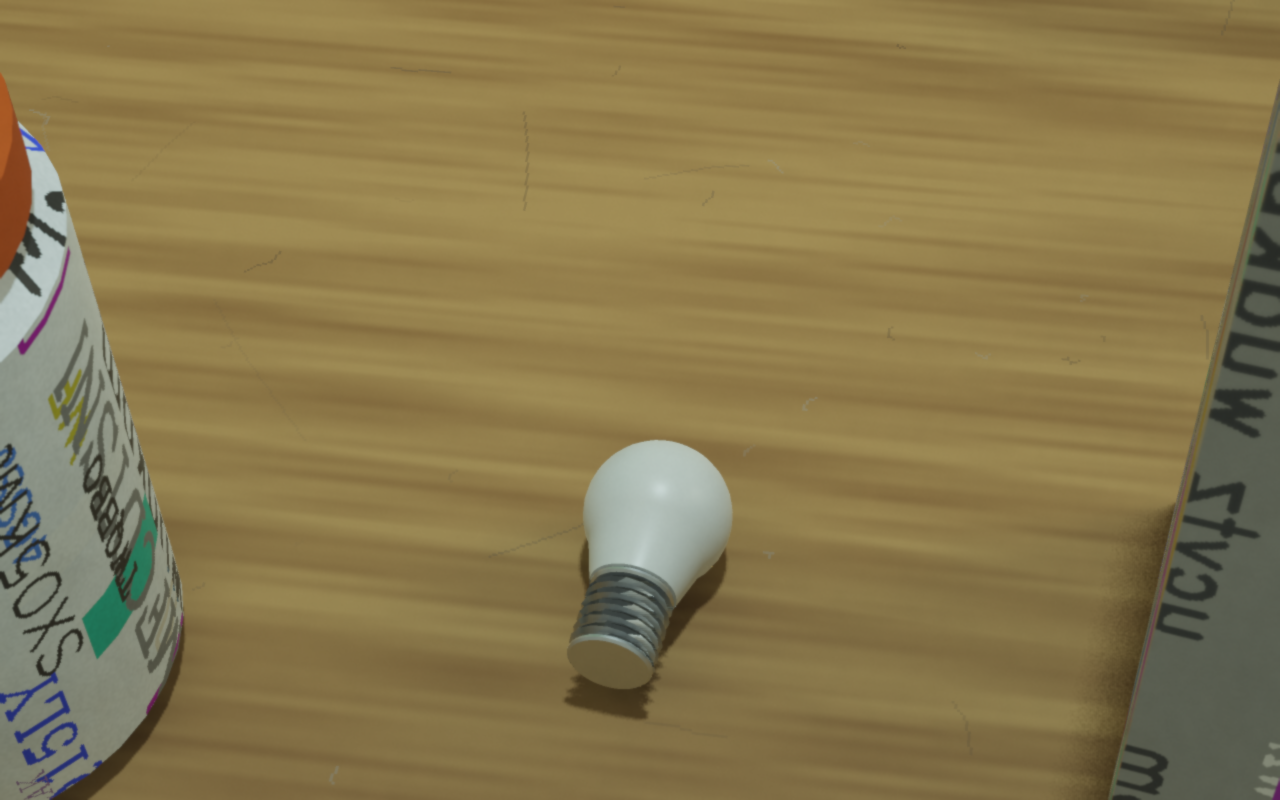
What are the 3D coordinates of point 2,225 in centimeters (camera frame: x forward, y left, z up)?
(28.9, 7.8, 2.1)

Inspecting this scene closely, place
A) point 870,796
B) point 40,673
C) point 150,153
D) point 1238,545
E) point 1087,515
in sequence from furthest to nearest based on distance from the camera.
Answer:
point 150,153, point 1087,515, point 870,796, point 40,673, point 1238,545

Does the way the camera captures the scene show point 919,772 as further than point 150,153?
No

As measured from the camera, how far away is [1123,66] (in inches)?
17.94

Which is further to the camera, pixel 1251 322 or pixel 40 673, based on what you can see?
pixel 40 673

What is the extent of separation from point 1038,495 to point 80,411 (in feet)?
0.53

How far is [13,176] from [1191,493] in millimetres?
148

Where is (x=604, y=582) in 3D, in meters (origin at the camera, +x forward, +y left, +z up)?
(0.361, 0.005, -0.028)

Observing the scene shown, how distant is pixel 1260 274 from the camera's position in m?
0.22

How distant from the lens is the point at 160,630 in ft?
1.18

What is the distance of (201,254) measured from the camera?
16.94 inches

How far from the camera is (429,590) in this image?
381mm

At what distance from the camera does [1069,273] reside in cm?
42.2

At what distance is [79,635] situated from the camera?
0.33 meters

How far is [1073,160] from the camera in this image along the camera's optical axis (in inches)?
17.31

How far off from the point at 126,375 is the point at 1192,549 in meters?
0.22
